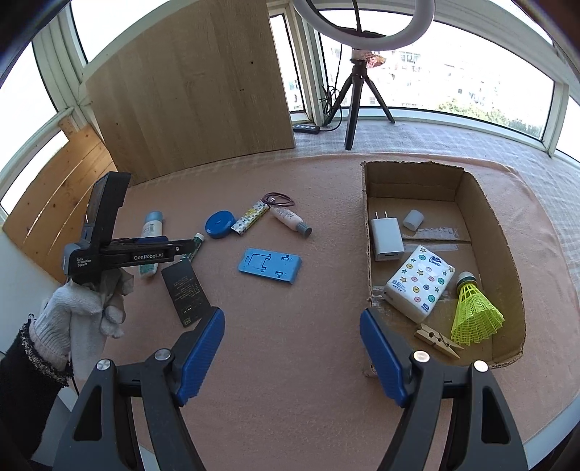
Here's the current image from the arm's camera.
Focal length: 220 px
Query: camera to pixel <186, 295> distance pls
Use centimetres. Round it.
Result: It's roughly 28cm from the lens.
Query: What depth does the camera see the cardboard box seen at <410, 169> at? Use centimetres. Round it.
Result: The camera is 27cm from the cardboard box seen at <410, 169>.
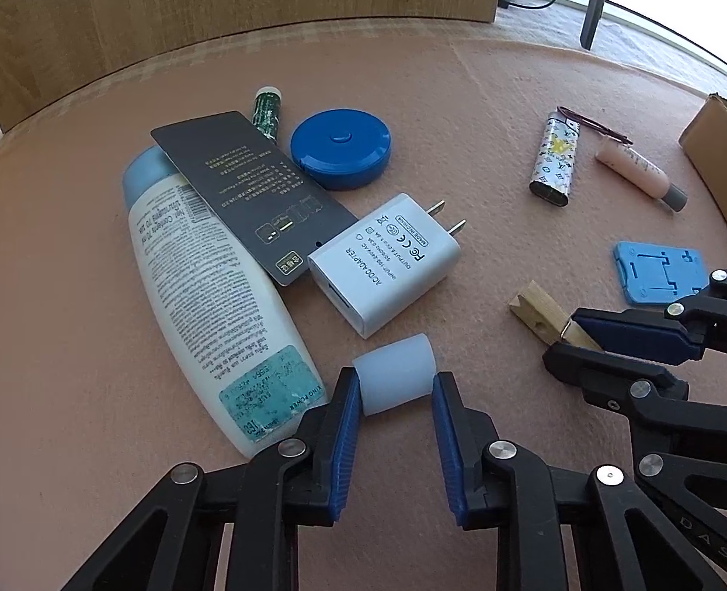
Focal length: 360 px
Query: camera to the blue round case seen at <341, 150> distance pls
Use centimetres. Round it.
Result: It's roughly 16cm from the lens.
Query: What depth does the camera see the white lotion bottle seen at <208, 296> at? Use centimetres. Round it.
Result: The camera is 12cm from the white lotion bottle seen at <208, 296>.
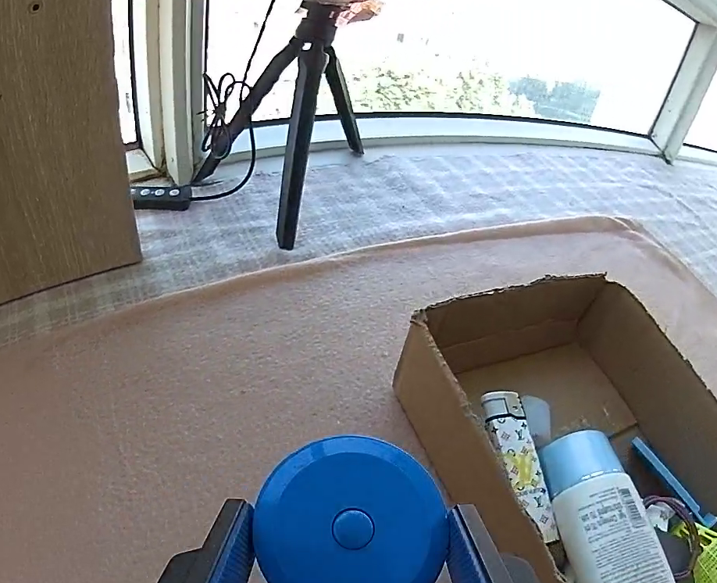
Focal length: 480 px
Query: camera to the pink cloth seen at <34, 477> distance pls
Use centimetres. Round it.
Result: It's roughly 20cm from the lens.
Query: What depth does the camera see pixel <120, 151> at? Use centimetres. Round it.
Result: The camera is 30cm from pixel <120, 151>.
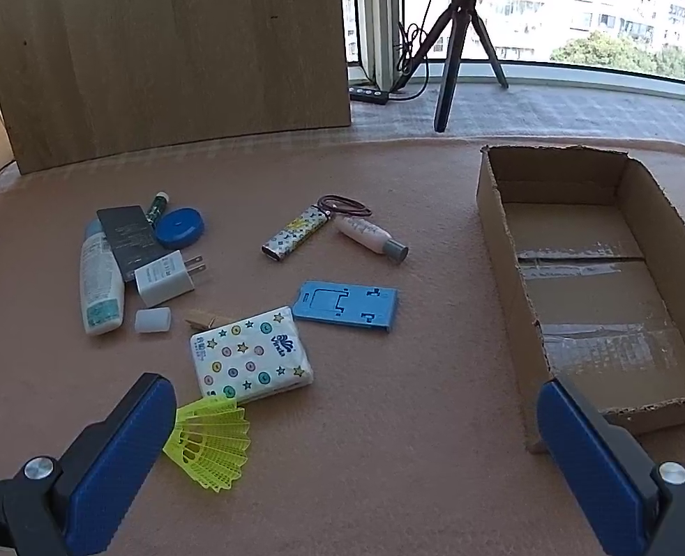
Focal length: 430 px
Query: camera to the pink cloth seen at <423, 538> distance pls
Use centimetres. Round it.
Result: It's roughly 22cm from the lens.
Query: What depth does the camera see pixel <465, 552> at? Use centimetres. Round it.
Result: The camera is 21cm from pixel <465, 552>.
